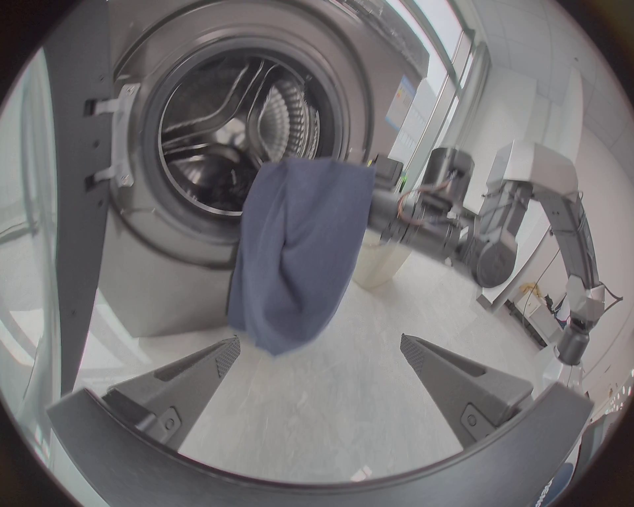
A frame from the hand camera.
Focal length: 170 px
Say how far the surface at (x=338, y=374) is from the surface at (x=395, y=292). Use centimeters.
around 60.6 cm

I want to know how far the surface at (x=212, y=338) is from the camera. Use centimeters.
around 39.3 cm

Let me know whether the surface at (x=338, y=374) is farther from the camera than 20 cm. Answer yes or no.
yes

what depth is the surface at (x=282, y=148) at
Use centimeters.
around 50.4 cm

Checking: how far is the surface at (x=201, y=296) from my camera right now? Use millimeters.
around 320 mm

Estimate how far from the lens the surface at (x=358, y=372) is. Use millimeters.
around 457 mm

